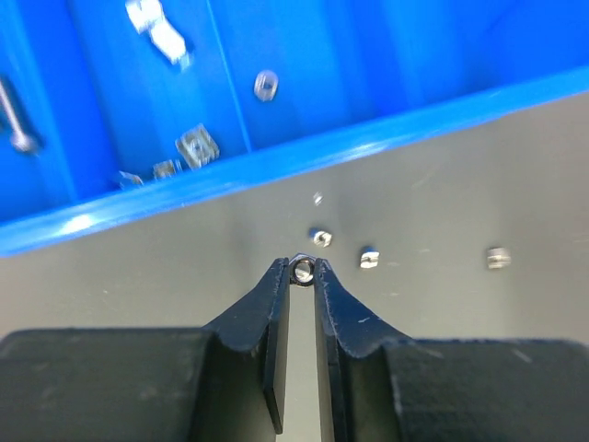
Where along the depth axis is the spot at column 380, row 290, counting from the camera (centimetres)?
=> About 23.5 cm.
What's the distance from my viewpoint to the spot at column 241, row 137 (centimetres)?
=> It's about 22.1 cm away.
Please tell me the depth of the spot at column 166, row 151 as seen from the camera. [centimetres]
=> Depth: 21.8 cm.
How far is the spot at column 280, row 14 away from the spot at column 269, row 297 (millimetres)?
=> Somewhere around 191 mm.
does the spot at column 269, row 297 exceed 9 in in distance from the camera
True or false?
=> False
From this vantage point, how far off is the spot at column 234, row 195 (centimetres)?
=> Roughly 22.7 cm.
